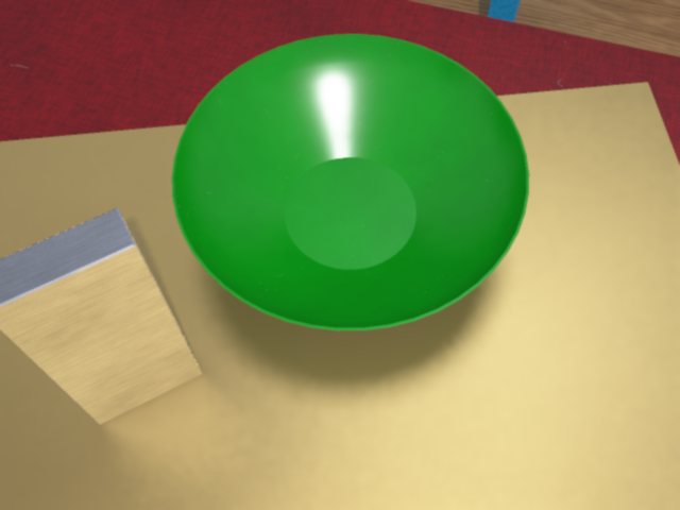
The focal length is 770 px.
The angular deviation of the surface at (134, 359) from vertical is 0 deg.
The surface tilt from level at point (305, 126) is 34 deg.
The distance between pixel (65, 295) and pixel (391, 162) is 25.6 cm.
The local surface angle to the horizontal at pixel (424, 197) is 31 deg.
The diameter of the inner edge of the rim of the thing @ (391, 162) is 20.6 cm.
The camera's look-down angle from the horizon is 62 deg.
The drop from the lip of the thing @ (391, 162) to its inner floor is 5.0 cm.
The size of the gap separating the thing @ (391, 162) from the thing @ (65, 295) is 2.8 cm.
